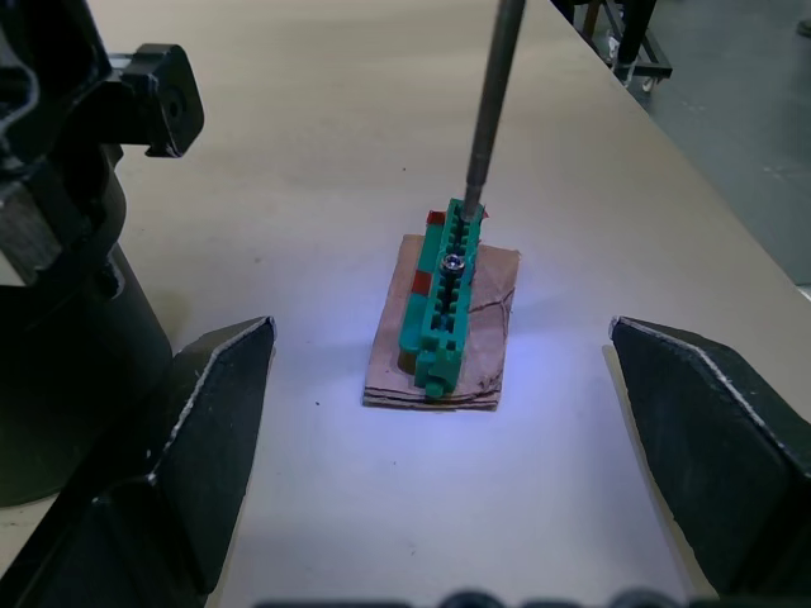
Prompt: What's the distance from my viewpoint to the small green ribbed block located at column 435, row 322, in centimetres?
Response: I'd say 9.1 cm.

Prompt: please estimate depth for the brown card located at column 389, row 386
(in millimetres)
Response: Its depth is about 96 mm.

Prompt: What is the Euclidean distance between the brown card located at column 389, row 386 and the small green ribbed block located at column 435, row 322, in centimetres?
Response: It's about 1.6 cm.

